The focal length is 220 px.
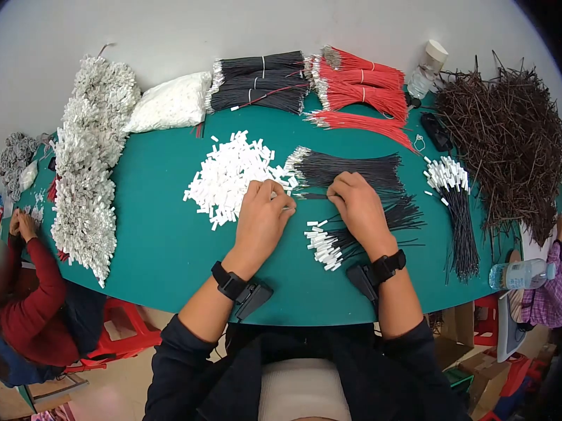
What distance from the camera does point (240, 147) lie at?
0.425 metres

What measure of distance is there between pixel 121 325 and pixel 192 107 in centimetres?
151.2

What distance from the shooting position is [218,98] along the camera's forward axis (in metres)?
0.439

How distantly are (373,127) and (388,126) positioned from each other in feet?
0.122

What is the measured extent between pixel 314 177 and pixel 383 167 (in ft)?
0.492

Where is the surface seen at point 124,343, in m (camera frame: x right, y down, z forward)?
(-0.787, 0.692, 0.734)

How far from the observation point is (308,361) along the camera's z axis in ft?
1.008

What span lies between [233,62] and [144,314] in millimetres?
1272

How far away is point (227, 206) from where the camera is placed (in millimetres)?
390

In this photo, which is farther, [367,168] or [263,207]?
[367,168]

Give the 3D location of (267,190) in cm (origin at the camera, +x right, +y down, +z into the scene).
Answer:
(-2.1, -3.2, 33.9)

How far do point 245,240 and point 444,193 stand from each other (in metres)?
0.423

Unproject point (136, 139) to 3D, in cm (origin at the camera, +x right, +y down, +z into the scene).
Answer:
(-37.5, -19.1, 45.2)

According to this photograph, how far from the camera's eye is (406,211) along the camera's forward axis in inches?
15.17

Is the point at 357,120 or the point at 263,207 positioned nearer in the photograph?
the point at 263,207

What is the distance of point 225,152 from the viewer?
1.390 ft

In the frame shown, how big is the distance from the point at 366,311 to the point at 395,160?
0.304 metres

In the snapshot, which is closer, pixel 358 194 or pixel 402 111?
pixel 358 194

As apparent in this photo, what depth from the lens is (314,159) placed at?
0.401 meters

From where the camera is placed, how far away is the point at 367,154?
0.421m

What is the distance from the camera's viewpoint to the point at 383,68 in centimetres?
42.2
